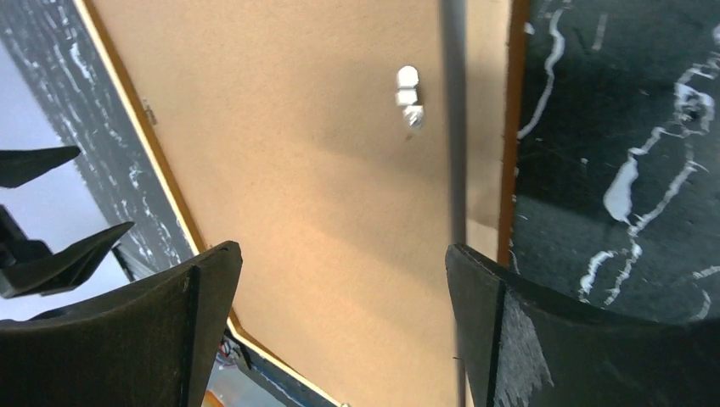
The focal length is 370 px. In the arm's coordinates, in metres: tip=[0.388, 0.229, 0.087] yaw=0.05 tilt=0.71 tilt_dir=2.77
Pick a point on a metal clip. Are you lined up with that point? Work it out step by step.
Metal clip: pixel (408, 93)
Spot straight below the gripper: (417, 188)
Offset right in the picture ≈ -0.009 m
Offset up in the picture ≈ 0.047 m
Picture right, in the arm's axes = (cos(yaw), sin(yaw)) = (cos(0.05), sin(0.05)) = (0.999, 0.050)
Picture up, in the arm's axes = (-sin(yaw), cos(yaw)) = (-0.050, 0.999)
Move = offset right × picture right + offset up × picture up = -0.009 × (0.999, 0.050) + 0.047 × (-0.050, 0.999) = (-0.011, 0.047) m
Goal = tip + move = (0.388, 0.229) + (-0.011, 0.047) = (0.377, 0.276) m
Distance to move = √((-0.011)² + 0.047²) = 0.048 m
Lined up (within 0.02 m)? 0.048 ≥ 0.02, so no
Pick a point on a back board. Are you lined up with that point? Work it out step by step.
Back board: pixel (297, 153)
Spot straight below the gripper: (417, 188)
Offset right in the picture ≈ -0.086 m
Offset up in the picture ≈ -0.006 m, after correcting for the viewing angle (in raw pixels, the point is above the landing spot)
Picture right, in the arm's axes = (cos(yaw), sin(yaw)) = (cos(0.05), sin(0.05)) = (0.999, 0.050)
Picture up, in the arm's axes = (-sin(yaw), cos(yaw)) = (-0.050, 0.999)
Move = offset right × picture right + offset up × picture up = -0.086 × (0.999, 0.050) + (-0.006) × (-0.050, 0.999) = (-0.086, -0.010) m
Goal = tip + move = (0.388, 0.229) + (-0.086, -0.010) = (0.302, 0.219) m
Distance to move = √((-0.086)² + (-0.010)²) = 0.087 m
Lined up (within 0.02 m)? 0.087 ≥ 0.02, so no
